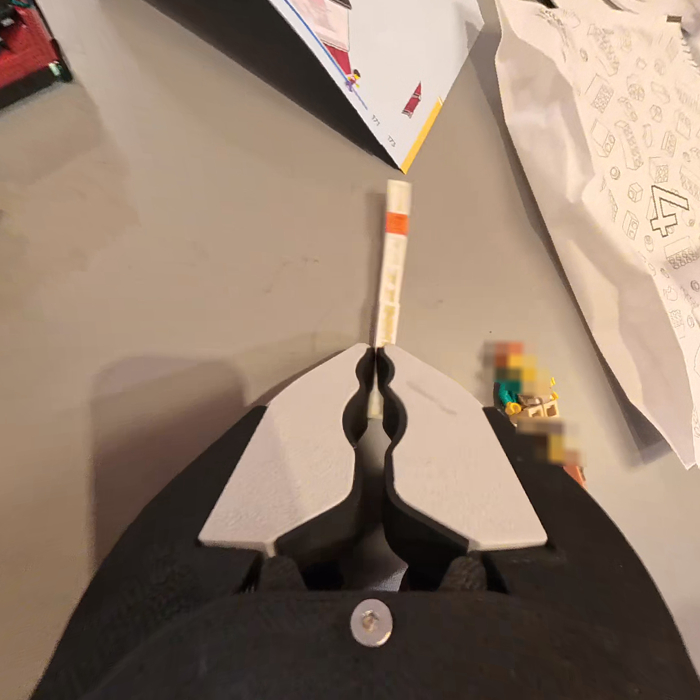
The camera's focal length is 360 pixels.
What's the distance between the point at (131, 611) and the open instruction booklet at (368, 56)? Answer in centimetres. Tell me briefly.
20.3 cm
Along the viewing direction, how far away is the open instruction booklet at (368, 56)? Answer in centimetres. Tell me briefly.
Its depth is about 16.5 cm.
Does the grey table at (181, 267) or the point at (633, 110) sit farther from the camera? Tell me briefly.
The point at (633, 110) is further.
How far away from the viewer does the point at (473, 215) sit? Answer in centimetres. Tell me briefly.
Depth: 18.3 cm.
